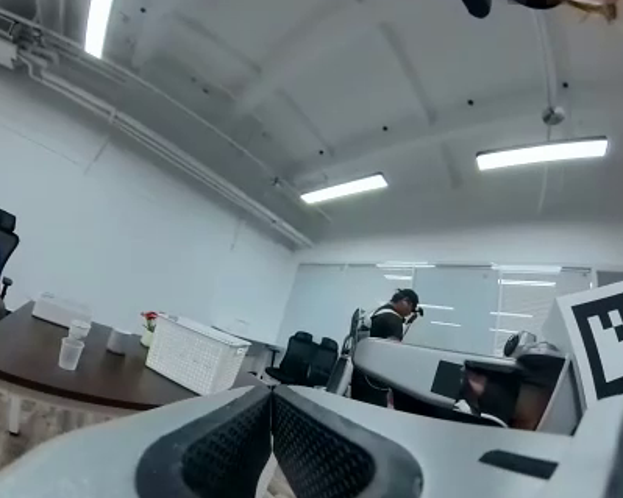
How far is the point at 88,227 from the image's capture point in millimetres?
2142

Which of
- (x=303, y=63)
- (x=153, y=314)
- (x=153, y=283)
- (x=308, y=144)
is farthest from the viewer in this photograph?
(x=308, y=144)

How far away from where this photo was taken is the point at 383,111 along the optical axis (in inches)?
107.44

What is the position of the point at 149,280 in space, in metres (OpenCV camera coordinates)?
(-2.201, 0.400, 2.715)

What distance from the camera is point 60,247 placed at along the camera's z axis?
1.856 meters

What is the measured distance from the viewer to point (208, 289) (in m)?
3.394

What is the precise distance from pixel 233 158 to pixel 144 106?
1580mm

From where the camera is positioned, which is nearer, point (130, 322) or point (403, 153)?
point (130, 322)

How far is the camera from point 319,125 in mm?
3180

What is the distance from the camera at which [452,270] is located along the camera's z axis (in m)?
2.849

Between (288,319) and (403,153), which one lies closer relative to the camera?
(403,153)

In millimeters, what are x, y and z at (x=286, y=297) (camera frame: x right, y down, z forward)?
(-462, 919, 4387)

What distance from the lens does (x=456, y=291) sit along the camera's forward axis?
106.53 inches

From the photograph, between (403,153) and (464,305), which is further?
(403,153)

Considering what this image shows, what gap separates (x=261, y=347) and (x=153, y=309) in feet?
6.503

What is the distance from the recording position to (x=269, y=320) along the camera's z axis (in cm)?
411.3

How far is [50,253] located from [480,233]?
5.303 metres

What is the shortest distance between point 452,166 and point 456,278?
59.68 inches

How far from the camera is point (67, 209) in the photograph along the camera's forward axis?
1.946 metres

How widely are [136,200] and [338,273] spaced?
3255 millimetres

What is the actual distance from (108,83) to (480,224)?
523.2 centimetres

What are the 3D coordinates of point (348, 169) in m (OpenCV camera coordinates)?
(0.584, -1.210, 3.572)

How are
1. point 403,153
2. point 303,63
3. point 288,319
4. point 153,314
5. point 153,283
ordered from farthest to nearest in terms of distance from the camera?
point 288,319 → point 403,153 → point 153,283 → point 303,63 → point 153,314
